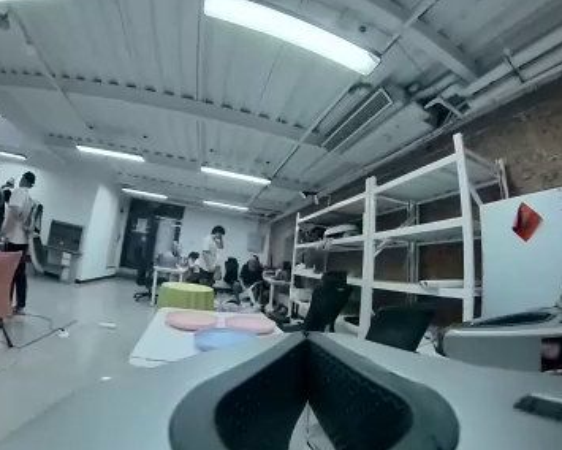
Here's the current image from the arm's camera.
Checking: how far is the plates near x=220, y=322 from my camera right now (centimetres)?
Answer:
122.5 cm
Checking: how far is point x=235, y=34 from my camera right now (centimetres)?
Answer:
173.3 cm
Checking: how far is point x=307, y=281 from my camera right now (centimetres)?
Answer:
476.3 cm
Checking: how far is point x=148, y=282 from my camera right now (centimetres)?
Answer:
503.6 cm
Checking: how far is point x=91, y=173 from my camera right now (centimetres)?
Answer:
493.7 cm
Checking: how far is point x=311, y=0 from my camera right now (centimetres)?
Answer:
133.2 cm
